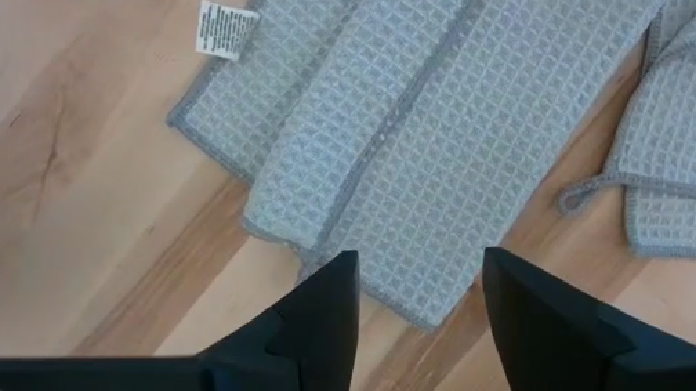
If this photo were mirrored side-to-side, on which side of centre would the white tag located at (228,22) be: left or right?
right

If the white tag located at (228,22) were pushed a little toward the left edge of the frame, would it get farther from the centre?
yes

